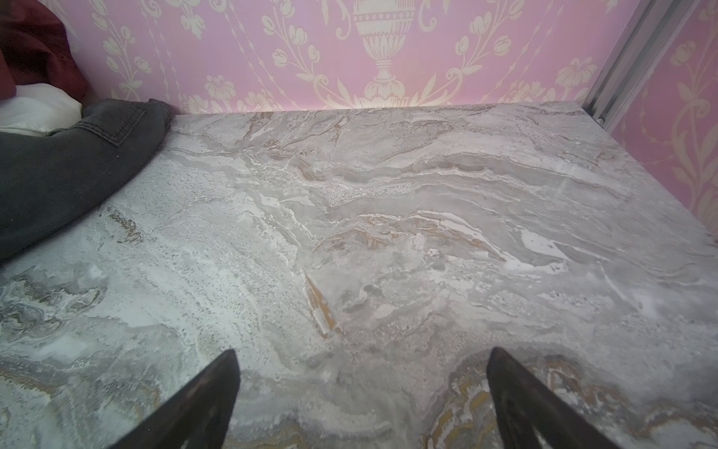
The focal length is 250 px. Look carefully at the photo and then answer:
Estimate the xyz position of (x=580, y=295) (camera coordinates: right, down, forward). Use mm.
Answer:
(159, 52, 182)

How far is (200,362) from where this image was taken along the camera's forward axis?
17.1 centimetres

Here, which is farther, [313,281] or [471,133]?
[471,133]

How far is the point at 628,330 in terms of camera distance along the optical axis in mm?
164

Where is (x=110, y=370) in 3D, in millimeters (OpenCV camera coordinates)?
(-170, 97, 172)

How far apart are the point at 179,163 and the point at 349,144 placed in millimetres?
225

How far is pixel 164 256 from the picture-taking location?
0.760ft

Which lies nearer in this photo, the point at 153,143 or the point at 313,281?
the point at 313,281

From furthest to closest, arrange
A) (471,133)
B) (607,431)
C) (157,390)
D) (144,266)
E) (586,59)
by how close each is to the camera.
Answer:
(586,59) → (471,133) → (144,266) → (157,390) → (607,431)

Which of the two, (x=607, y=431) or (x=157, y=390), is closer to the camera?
(x=607, y=431)

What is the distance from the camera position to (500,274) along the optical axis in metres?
0.197

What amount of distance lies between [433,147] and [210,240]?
10.46 inches

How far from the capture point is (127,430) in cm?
15.0

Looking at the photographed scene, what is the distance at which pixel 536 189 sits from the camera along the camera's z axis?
25.4cm

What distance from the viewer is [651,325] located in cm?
16.6

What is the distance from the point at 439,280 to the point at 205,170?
301 mm

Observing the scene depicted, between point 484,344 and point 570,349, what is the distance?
52 millimetres

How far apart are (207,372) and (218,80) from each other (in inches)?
18.29

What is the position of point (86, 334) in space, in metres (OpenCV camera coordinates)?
(-0.205, 0.081, 0.189)

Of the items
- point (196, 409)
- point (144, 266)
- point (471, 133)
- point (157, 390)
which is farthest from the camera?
point (471, 133)

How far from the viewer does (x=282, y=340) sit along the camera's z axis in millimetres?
176

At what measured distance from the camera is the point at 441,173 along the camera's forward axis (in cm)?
28.0

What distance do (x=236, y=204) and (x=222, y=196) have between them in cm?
2.4
